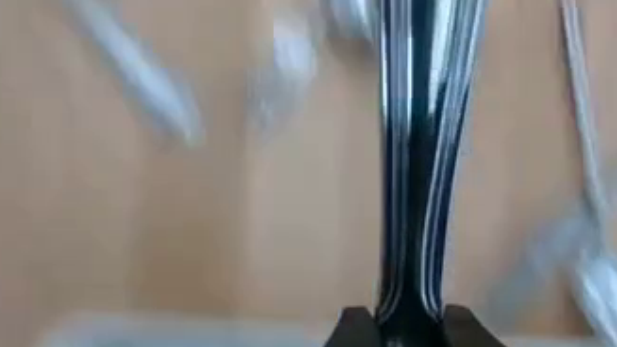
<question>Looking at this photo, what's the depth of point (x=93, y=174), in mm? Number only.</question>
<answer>267</answer>
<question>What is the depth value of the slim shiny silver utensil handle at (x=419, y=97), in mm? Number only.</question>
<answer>90</answer>
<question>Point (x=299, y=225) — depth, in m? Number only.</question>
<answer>0.295</answer>
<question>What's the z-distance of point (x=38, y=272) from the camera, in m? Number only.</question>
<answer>0.259</answer>
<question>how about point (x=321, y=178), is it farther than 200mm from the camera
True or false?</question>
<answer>true</answer>
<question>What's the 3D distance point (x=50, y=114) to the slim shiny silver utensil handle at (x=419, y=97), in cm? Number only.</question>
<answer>21.3</answer>
